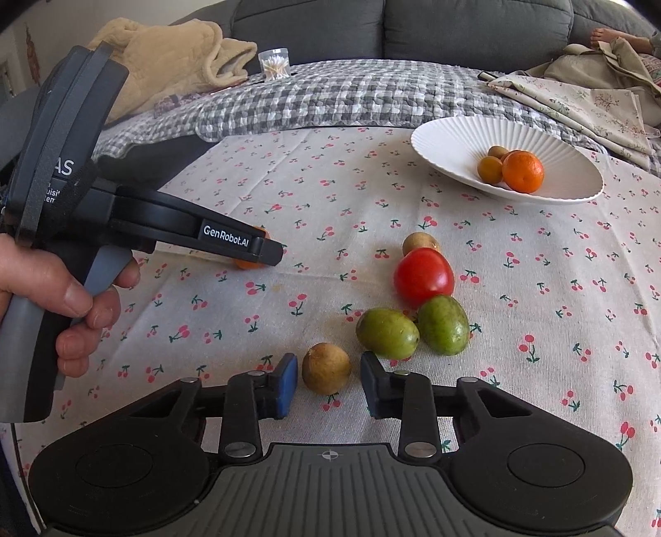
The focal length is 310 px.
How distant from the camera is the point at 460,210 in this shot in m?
0.26

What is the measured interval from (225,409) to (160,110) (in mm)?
1043

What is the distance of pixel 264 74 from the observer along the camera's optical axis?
0.59 meters

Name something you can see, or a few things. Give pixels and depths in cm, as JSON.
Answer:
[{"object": "brown round fruit", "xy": [326, 369], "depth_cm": 13.7}, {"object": "cherry-print cloth", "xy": [289, 186], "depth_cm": 33.2}, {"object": "red tomato", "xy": [424, 276], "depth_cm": 17.6}, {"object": "white ribbed plate", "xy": [455, 136], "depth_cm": 31.6}]

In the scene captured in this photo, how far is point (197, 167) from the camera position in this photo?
1.418 feet

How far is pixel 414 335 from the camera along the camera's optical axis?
157mm

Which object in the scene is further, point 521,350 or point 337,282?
point 337,282

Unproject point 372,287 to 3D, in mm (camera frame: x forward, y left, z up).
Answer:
(208, -28, -1)

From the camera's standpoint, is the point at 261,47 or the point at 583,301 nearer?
the point at 583,301

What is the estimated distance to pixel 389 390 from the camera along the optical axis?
0.319 ft

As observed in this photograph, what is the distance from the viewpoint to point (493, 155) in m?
0.28

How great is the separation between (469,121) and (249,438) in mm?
408

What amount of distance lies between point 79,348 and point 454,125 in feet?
1.36

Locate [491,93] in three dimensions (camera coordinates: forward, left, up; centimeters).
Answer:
(37.9, -26.1, 31.2)

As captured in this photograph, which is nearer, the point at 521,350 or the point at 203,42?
the point at 521,350

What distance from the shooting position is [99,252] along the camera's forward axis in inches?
4.53

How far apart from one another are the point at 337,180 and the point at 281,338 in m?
0.20

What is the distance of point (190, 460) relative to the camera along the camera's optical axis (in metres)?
0.05
